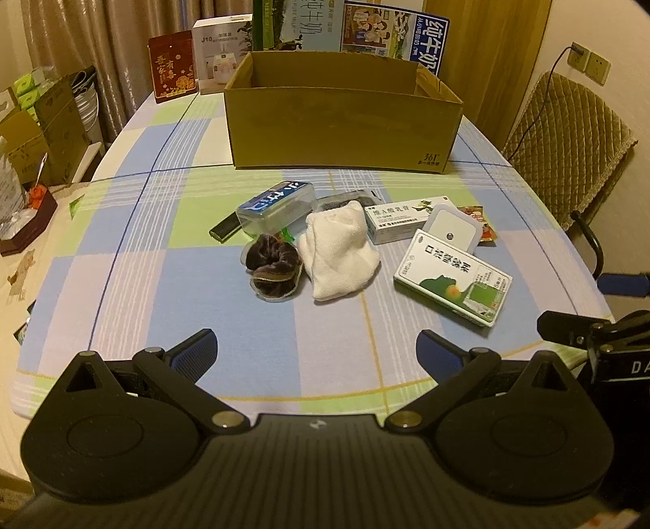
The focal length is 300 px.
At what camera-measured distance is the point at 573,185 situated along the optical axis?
2.143 ft

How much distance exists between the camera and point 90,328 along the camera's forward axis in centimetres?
24.7

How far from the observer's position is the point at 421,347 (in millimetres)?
128

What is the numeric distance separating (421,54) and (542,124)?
48.5 cm

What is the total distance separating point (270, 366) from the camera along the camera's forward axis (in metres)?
0.252

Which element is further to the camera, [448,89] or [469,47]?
[469,47]

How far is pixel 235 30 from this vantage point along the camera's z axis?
0.486m

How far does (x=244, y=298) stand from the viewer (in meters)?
0.292

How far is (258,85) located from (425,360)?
0.560m

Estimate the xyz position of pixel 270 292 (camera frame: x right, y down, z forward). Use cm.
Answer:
(-5.2, 2.6, 28.9)

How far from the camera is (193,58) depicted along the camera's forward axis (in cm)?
52.7

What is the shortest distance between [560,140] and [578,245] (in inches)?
13.63

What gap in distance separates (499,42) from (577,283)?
2.701 feet

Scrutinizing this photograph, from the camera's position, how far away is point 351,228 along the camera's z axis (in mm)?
296

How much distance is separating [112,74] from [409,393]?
1790 millimetres

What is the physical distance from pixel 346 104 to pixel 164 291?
0.311 m

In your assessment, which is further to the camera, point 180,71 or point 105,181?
point 180,71

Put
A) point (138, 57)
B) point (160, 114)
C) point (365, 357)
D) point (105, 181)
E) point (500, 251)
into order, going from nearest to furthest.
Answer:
point (365, 357), point (500, 251), point (105, 181), point (160, 114), point (138, 57)

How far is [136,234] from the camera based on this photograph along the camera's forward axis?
13.08 inches

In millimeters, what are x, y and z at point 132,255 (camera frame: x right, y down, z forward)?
(-229, -10, 312)

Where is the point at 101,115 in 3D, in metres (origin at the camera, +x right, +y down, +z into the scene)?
(-1.215, -0.804, 1.171)

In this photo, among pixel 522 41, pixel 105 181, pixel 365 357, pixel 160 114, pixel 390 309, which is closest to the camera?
pixel 365 357

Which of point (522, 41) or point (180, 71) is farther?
point (522, 41)
